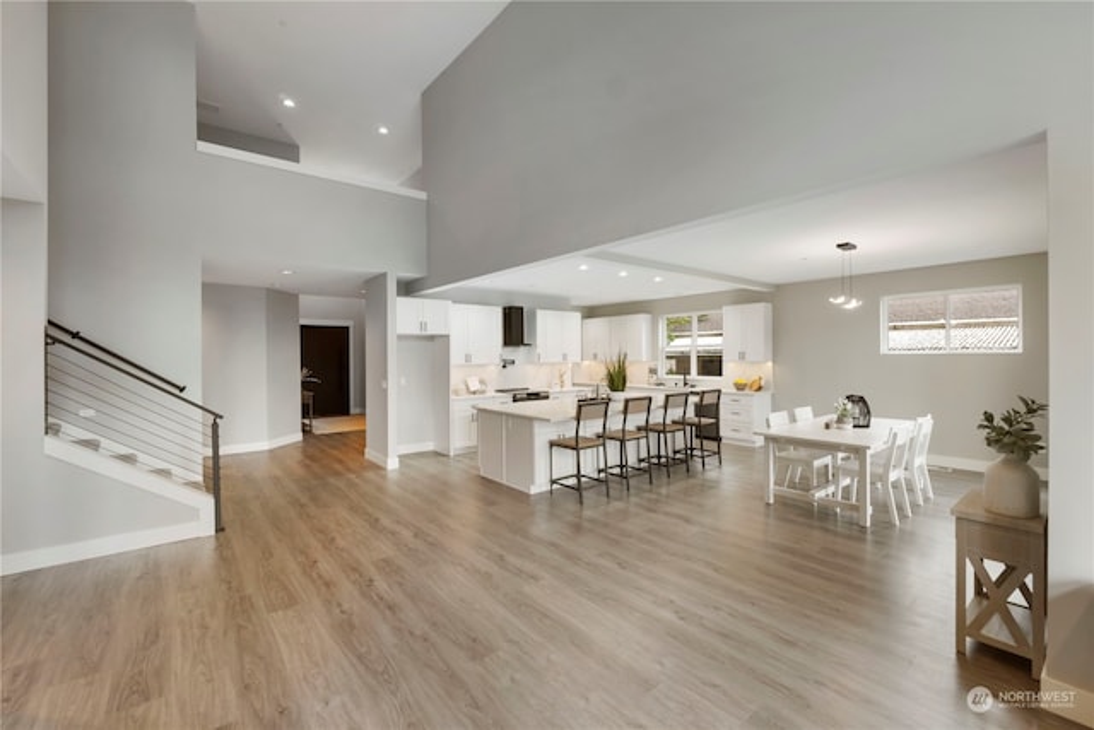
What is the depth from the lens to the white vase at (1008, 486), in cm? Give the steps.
Opposite edges: (1011, 454), (1011, 517)
Actual span across the view ≈ 30.4 cm
Span in the image = 517 - 454 = 63 px
Focal length ≈ 480 px
Depth = focal length · actual span / span in the image = 480 · 30.4 / 63 = 231.6 cm
